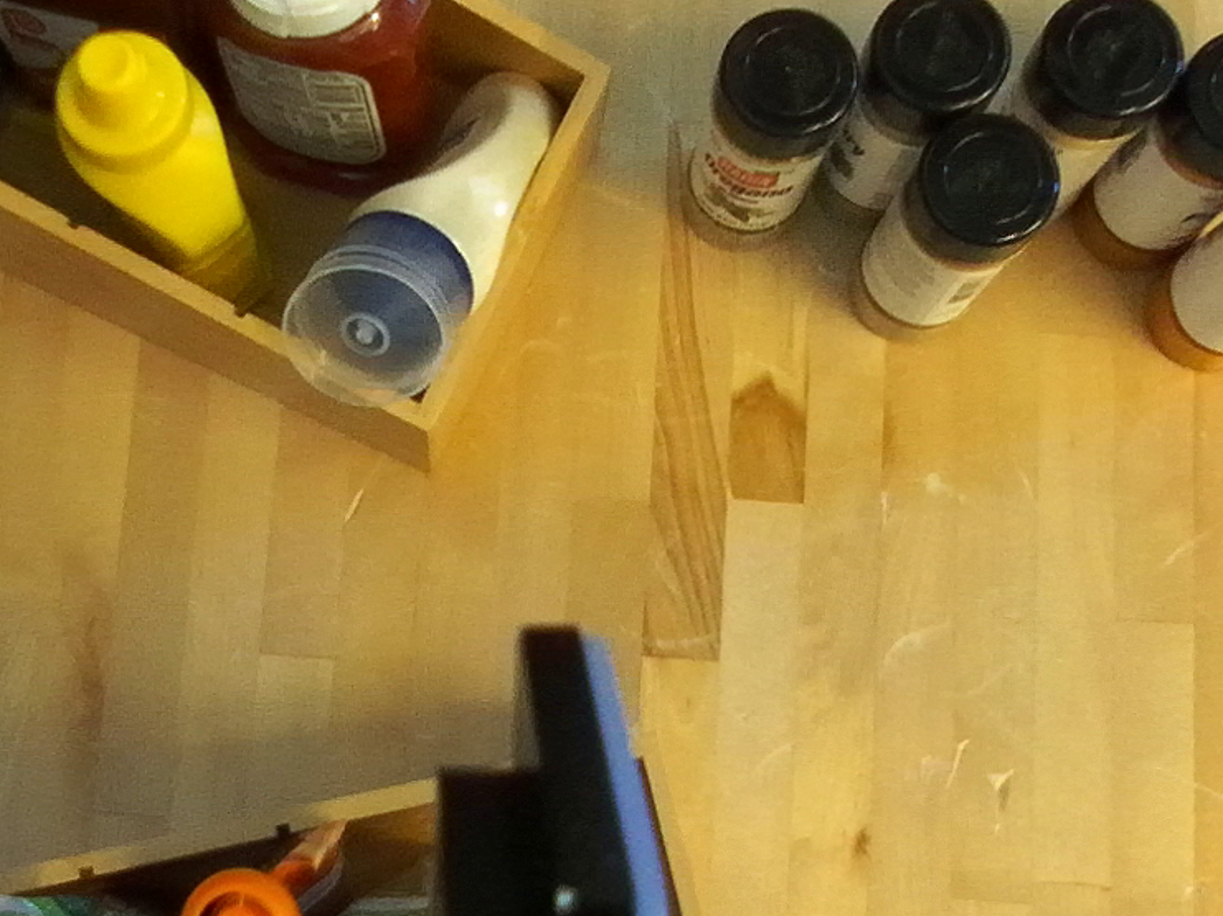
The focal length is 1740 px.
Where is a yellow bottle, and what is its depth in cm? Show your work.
Pixel: (134, 111)
Endpoints: (121, 210), (220, 127)
Size in pixels = √((220 − 121)² + (210 − 127)²) = 129 px
Real size ≈ 4.0 cm
Distance from the camera = focal length × real size / size in pixels = 1740 × 4.0 / 129 = 54.0 cm
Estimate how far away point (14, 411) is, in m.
0.662
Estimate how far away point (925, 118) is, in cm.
55.5
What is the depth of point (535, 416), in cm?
65.1
